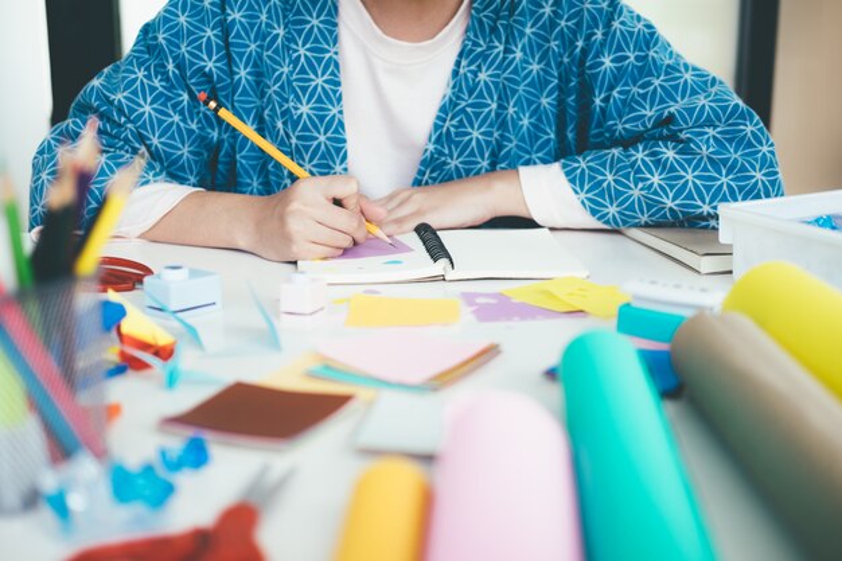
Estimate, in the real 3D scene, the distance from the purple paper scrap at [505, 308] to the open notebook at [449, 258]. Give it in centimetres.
10 centimetres
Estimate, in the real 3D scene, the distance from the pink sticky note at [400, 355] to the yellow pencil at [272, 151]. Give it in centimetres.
35 centimetres
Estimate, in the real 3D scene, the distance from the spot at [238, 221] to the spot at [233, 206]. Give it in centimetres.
2 centimetres
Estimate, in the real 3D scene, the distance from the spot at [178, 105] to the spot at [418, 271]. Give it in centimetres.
37 centimetres
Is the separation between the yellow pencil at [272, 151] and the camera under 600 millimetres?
no
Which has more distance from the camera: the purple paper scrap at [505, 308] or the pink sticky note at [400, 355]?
the purple paper scrap
